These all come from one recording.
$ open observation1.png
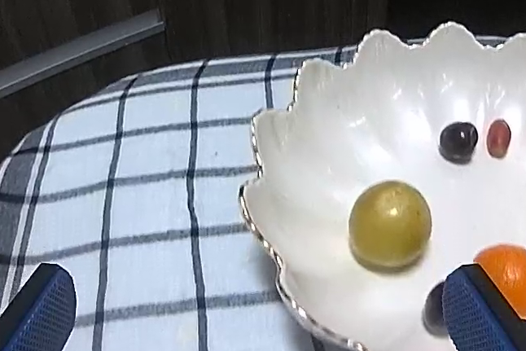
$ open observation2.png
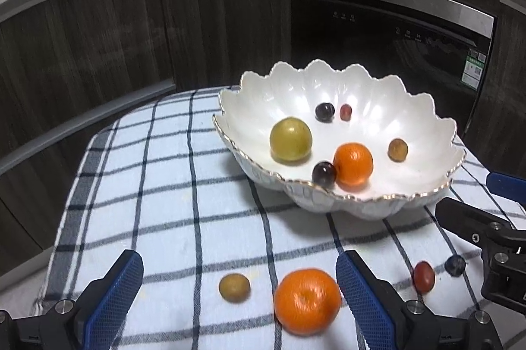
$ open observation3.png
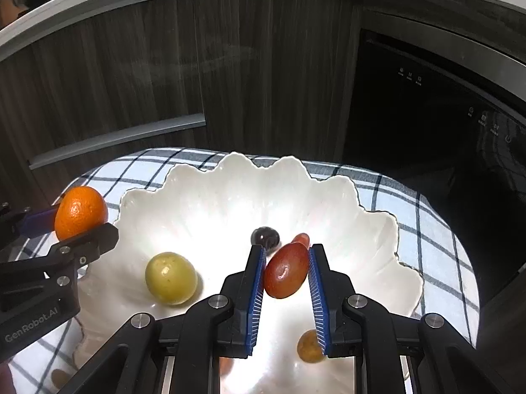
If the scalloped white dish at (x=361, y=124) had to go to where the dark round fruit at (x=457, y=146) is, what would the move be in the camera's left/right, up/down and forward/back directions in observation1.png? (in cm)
Right 6.6cm, down 1.5cm, back 1.7cm.
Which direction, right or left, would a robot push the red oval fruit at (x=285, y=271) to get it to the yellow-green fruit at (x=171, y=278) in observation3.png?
Left.
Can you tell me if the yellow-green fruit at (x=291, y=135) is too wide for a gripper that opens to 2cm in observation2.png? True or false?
True.
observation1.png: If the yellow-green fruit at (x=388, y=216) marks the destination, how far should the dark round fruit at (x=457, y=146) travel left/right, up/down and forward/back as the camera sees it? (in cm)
Left 6.9cm, down 3.5cm, back 7.0cm.
